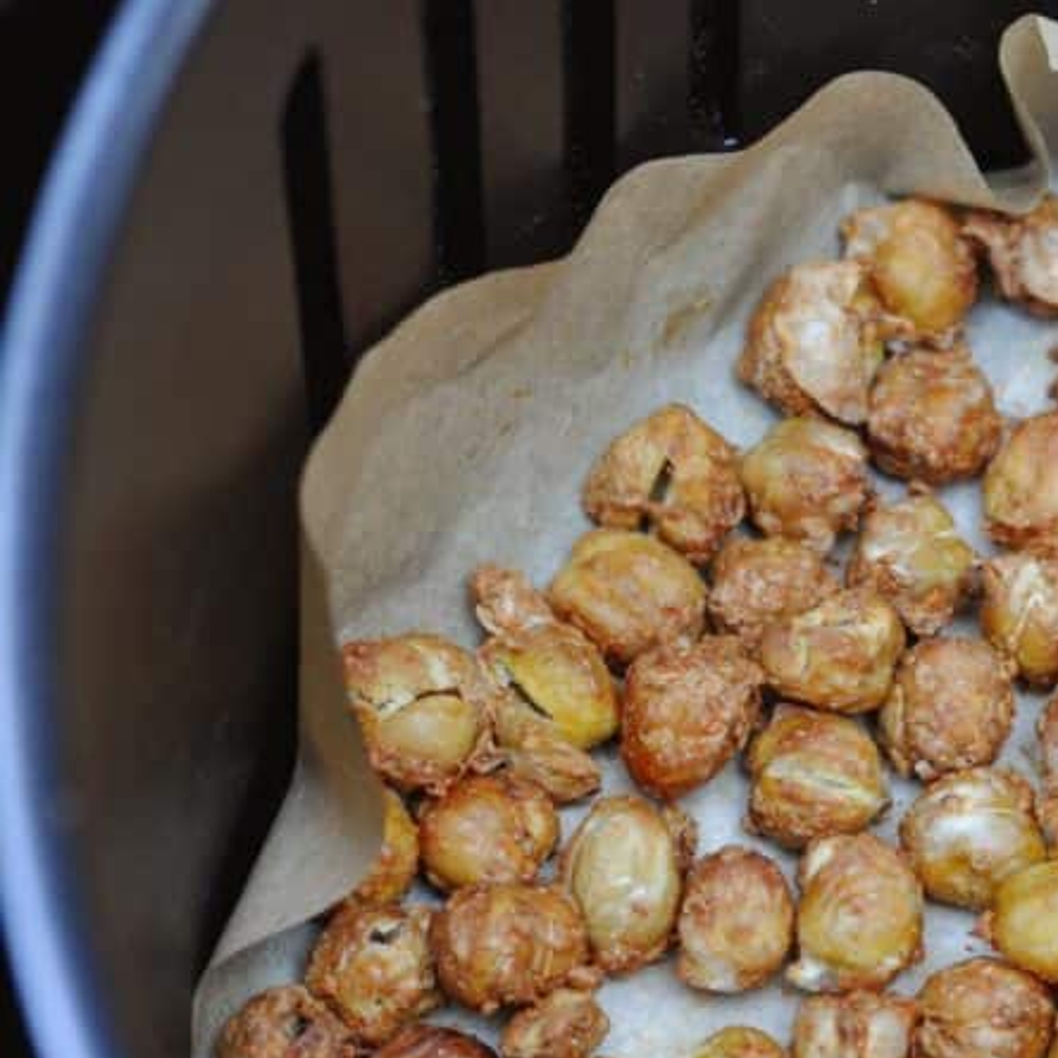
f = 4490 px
The crispy chickpea at [627, 878]: how wide in centimeters? Just the number. 0.8
At what distance from the camera does the crispy chickpea at [627, 878] appear in centimeters? Just the number. 28.3
Before I go further, how long is the crispy chickpea at [627, 878] in centimeters? Just the number. 1.1
